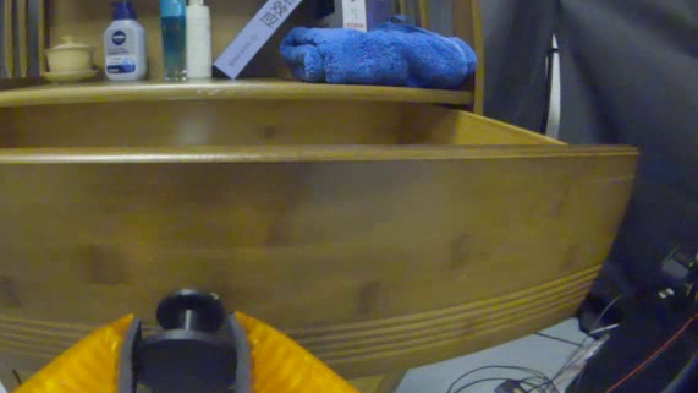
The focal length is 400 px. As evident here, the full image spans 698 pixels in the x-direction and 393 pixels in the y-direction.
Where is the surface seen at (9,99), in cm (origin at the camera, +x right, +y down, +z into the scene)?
(-27.8, -9.5, 23.7)

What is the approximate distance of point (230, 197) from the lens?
0.147 metres

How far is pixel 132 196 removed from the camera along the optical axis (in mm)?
136

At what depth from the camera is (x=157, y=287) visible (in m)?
0.149

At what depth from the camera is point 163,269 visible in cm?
14.9

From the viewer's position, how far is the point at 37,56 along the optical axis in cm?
45.7

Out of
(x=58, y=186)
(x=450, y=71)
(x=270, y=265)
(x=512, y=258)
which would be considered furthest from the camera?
(x=450, y=71)

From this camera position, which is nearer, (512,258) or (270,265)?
(270,265)

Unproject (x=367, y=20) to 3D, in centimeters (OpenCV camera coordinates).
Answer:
(4.4, -26.5, 49.8)

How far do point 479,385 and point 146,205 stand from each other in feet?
2.311

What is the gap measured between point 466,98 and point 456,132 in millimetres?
45

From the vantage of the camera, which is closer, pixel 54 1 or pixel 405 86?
pixel 405 86

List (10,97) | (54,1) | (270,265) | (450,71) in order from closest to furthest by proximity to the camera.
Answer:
(270,265) < (10,97) < (450,71) < (54,1)

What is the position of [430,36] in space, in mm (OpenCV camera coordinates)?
(92, -168, 355)

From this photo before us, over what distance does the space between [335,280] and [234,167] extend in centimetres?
7.4

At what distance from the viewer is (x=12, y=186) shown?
0.383 feet

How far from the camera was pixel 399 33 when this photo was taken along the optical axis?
34.8 centimetres

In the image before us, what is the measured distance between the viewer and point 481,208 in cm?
18.9

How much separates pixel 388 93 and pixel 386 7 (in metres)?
0.236

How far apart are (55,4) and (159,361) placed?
694 millimetres

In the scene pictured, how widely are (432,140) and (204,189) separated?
12.09 inches

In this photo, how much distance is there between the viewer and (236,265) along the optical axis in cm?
15.8

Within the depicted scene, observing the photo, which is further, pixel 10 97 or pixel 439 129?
pixel 439 129
